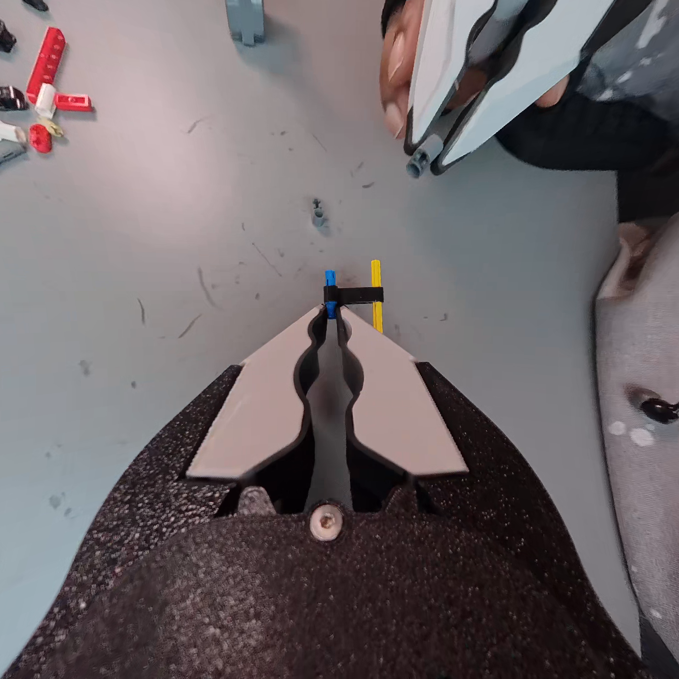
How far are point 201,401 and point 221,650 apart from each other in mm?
55

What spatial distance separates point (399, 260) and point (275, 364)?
123 mm

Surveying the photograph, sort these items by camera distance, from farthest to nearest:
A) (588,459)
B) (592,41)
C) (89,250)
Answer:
(588,459) > (89,250) > (592,41)

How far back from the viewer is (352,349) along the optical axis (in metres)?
0.10

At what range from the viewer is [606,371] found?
18.4cm

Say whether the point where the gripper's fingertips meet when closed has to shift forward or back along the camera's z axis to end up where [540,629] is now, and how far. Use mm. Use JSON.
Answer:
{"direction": "back", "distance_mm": 112}

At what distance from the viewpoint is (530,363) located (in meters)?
0.18

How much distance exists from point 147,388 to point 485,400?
18.5 centimetres

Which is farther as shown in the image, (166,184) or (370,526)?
(166,184)

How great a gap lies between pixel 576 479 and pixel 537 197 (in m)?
0.20

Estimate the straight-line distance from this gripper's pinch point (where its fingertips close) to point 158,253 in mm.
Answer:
104

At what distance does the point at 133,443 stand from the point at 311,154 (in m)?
0.20

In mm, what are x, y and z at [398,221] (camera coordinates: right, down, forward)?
(40, -79, 192)

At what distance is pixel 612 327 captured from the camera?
18.7 centimetres

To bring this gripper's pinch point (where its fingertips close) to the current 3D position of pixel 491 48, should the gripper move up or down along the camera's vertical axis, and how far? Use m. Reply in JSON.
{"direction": "up", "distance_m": 0.143}

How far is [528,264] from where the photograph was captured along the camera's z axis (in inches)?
8.05

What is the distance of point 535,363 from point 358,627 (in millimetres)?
194

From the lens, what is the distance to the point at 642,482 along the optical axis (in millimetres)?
162

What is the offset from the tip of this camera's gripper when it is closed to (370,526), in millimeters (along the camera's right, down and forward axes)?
(6, 48, -102)

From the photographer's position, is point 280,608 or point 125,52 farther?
point 125,52

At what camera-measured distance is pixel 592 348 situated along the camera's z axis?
19.7cm

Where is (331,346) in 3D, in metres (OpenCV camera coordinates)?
(-0.004, 0.004, 0.162)

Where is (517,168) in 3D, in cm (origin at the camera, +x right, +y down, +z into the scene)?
(14.1, -13.6, 22.6)

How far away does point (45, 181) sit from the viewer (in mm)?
153

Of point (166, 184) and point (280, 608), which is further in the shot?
point (166, 184)

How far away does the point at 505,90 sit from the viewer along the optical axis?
0.345ft

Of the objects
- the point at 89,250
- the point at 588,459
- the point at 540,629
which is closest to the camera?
the point at 540,629
